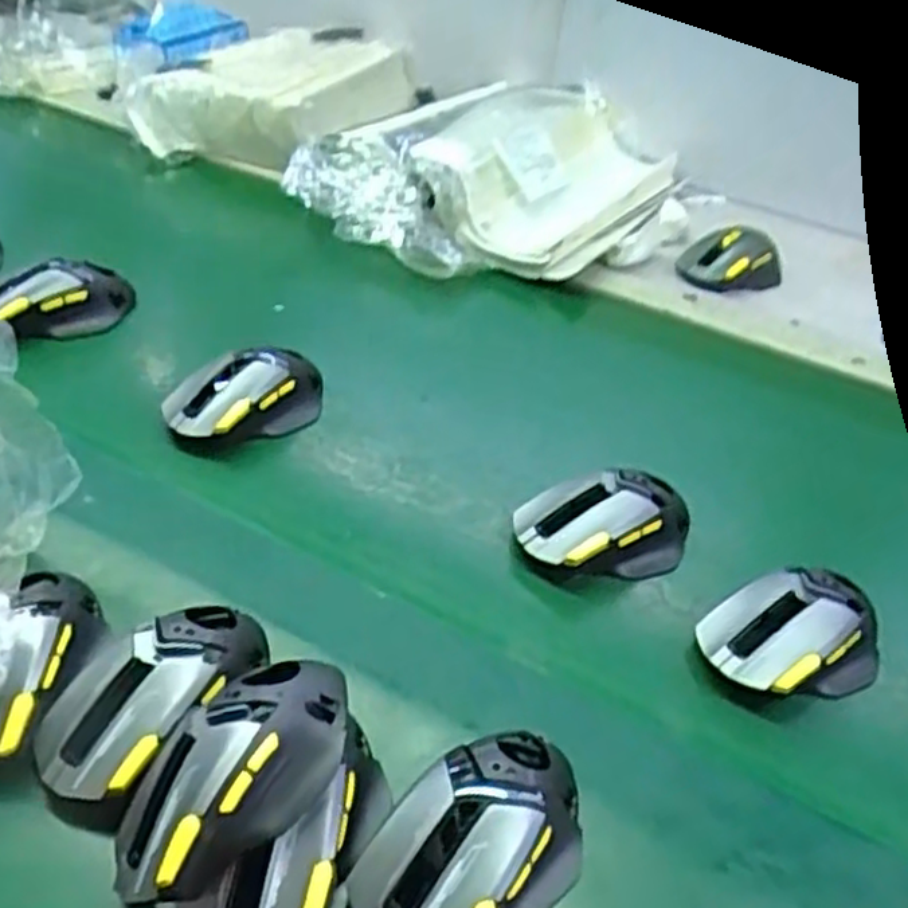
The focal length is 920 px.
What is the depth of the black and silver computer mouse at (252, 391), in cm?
62.1
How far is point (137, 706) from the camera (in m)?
0.421
